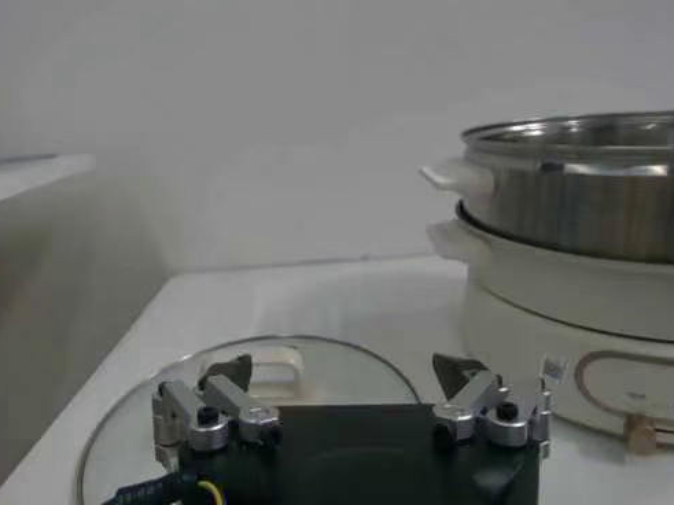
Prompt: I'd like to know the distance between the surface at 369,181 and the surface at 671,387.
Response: About 48.5 cm, straight-line.

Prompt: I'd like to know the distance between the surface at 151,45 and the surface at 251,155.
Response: About 20.7 cm, straight-line.

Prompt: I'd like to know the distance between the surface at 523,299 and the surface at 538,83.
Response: About 45.5 cm, straight-line.

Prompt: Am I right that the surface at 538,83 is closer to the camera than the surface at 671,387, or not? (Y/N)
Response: N

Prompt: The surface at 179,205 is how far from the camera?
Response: Depth: 71.3 cm.

